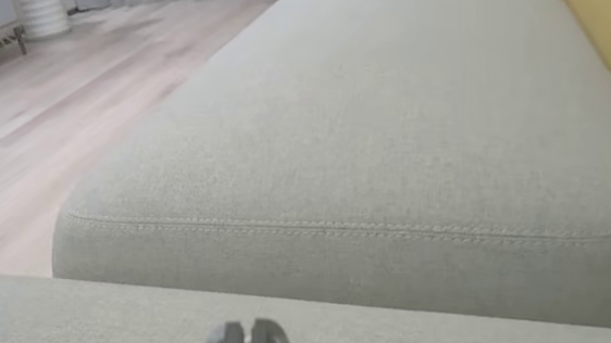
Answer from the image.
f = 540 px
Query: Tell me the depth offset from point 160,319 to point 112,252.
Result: That's about 18.9 centimeters.
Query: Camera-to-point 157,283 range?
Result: Roughly 45.6 centimeters from the viewpoint.
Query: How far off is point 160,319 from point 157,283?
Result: Just about 18.3 centimeters.
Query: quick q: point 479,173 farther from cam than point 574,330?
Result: Yep
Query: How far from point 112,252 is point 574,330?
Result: approx 36.9 centimeters
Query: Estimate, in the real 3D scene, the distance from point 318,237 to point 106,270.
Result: Approximately 20.1 centimeters.
